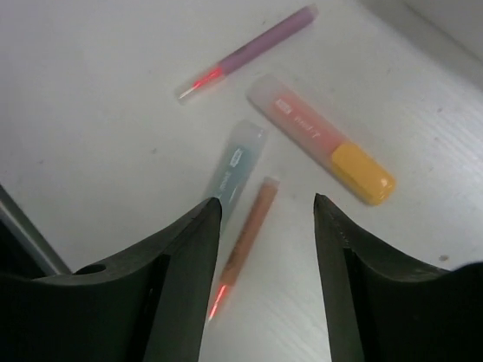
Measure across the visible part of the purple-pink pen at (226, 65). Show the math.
True size ≈ 12.2 cm
Opposite edges: (177, 96), (316, 9)
Size in pixels = sqrt((316 - 177)^2 + (96 - 9)^2) = 164 px
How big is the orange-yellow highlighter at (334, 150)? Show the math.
True size ≈ 12.0 cm
Opposite edges: (255, 81), (388, 197)
Size in pixels = sqrt((388 - 255)^2 + (197 - 81)^2) = 176 px
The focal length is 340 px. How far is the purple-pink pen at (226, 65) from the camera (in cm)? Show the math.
Depth = focal length * true size / size in pixels = 340 * 12.2 / 164 = 25.3 cm
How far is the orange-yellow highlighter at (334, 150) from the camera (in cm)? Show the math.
Depth = focal length * true size / size in pixels = 340 * 12.0 / 176 = 23.2 cm
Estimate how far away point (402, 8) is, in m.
0.238
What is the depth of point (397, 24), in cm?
23.8
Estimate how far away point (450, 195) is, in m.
0.225
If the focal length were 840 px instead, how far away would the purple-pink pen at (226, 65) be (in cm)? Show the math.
Depth = focal length * true size / size in pixels = 840 * 12.2 / 164 = 62.5 cm
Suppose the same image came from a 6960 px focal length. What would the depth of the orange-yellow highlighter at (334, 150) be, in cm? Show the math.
Depth = focal length * true size / size in pixels = 6960 * 12.0 / 176 = 474.5 cm
